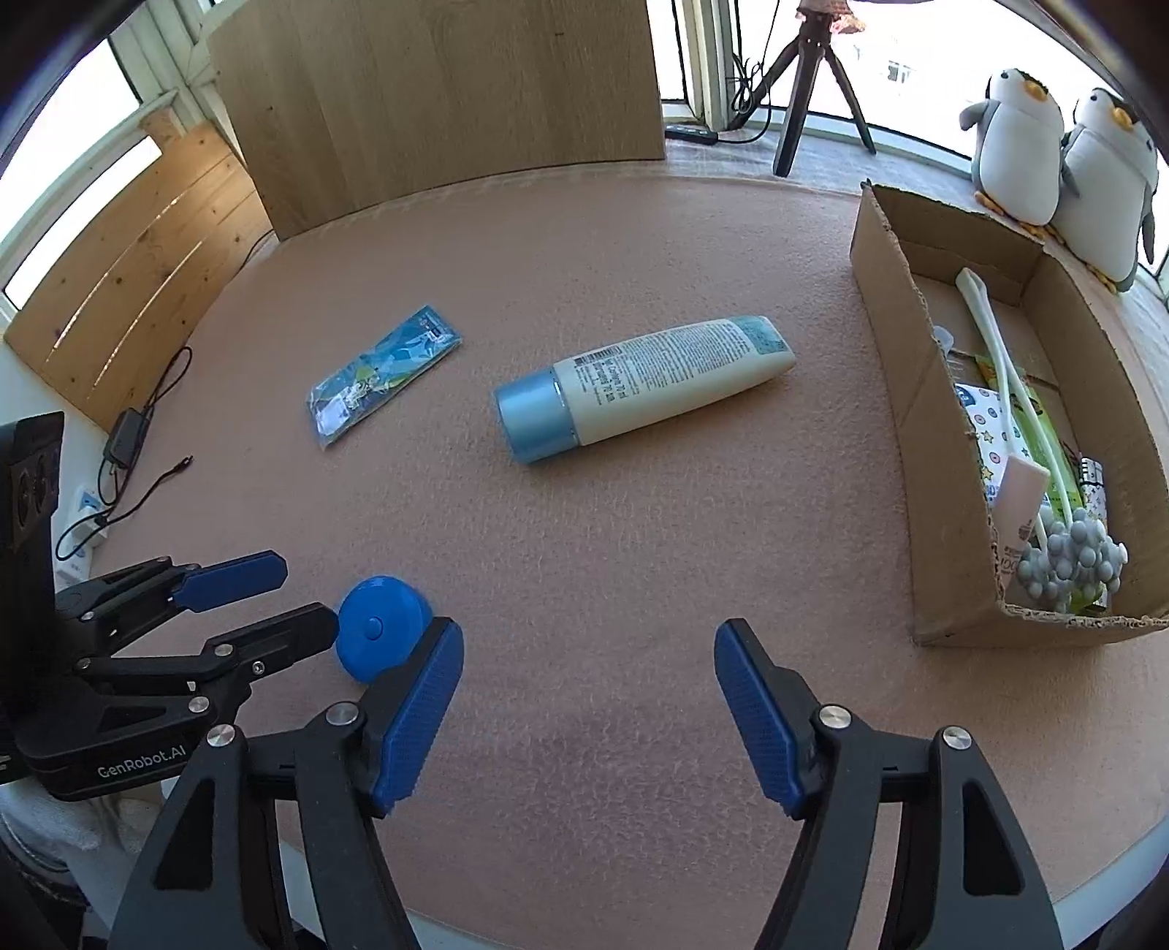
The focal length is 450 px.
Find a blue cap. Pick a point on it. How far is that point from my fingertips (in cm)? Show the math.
Where the fingertips would meet: at (590, 631), depth: about 12.9 cm
Blue cap: at (533, 410), depth: about 19.0 cm
Ahead = object depth - fingertip depth = 19.0 - 12.9 = 6.1 cm
Right of the fingertips: about -2.4 cm
Down from the fingertips: about -7.8 cm
Total distance = sqrt(ahead^2 + right^2 + down^2) = sqrt(6.1^2 + (-2.4)^2 + (-7.8)^2) = 10.2 cm
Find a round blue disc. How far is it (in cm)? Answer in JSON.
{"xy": [383, 614], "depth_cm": 17.7}
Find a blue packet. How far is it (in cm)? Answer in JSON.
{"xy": [375, 377], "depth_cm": 25.1}
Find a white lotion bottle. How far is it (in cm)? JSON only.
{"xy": [643, 381], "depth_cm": 18.7}
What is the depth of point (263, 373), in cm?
30.5
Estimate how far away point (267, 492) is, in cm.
24.2
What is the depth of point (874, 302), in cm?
19.9
